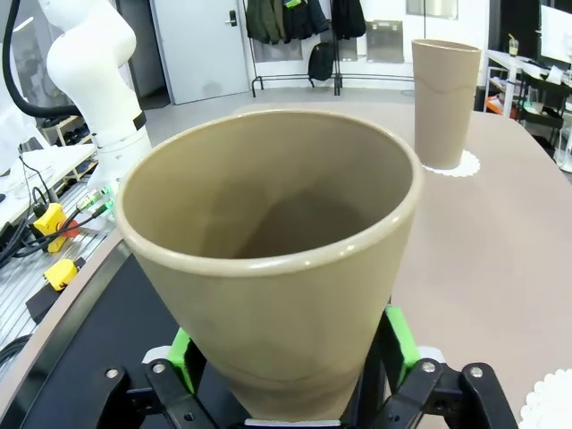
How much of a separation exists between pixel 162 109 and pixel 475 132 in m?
4.187

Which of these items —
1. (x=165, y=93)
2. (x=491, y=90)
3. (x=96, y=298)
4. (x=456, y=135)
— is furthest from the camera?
(x=165, y=93)

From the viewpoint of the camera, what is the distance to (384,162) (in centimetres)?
9.4

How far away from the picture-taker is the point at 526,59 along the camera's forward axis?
216.4cm

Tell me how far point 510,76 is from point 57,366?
291.4 centimetres

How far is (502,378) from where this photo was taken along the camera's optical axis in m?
0.169

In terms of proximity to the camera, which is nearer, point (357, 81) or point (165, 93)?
point (357, 81)

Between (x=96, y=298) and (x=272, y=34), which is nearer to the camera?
(x=96, y=298)

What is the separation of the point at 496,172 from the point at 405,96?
3.433m

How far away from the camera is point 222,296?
62mm

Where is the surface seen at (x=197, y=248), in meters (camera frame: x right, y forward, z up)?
(-0.033, 0.115, -0.008)

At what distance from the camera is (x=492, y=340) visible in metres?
0.194

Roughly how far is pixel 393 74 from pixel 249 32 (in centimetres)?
174.4

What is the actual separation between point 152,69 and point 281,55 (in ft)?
7.373

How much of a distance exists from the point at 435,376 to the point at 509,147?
48.6 cm

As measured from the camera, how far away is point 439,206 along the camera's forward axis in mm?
323

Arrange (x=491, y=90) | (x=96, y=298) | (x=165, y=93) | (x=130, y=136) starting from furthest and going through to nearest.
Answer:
(x=165, y=93) > (x=491, y=90) > (x=130, y=136) > (x=96, y=298)

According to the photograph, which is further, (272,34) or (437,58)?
(272,34)

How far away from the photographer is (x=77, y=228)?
0.581 metres

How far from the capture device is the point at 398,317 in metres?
0.121

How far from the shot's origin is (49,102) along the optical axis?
2381 mm

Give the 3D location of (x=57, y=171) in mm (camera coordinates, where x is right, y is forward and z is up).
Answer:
(-650, 747, 156)

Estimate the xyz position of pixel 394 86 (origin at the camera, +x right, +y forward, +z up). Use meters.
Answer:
(1.282, 3.496, 1.674)
